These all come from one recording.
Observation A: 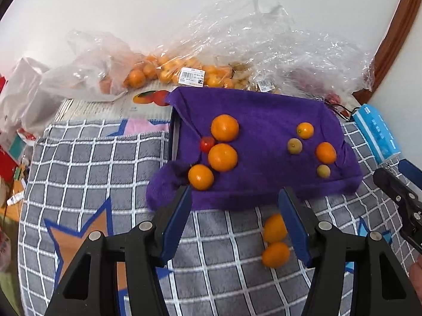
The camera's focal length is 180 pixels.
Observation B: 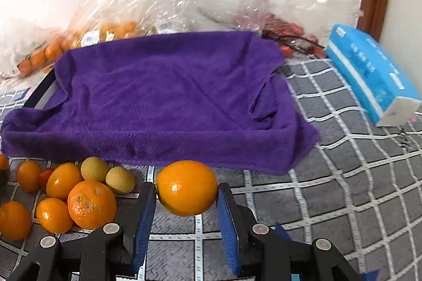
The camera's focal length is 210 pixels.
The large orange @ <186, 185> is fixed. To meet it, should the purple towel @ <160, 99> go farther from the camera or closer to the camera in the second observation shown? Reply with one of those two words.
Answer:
closer
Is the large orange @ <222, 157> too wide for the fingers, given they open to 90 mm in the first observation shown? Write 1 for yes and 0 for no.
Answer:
0
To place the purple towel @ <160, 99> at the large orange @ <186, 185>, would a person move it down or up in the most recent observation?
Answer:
down
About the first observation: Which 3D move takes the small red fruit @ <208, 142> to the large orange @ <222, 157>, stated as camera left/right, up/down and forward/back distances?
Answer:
23 mm to the right; 20 mm down; 17 mm back
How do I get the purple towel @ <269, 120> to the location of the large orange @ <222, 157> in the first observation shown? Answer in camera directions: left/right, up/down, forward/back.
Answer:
82 mm to the left; 65 mm down; 106 mm back
